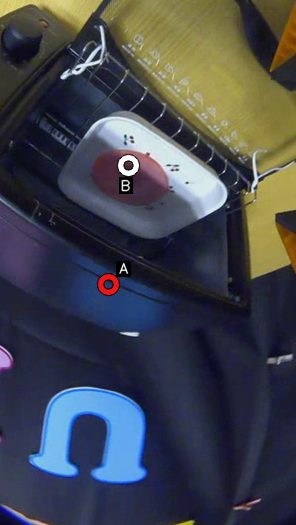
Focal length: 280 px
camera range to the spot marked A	0.195 metres.
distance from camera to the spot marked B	0.239 metres.
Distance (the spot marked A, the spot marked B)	0.113 metres.
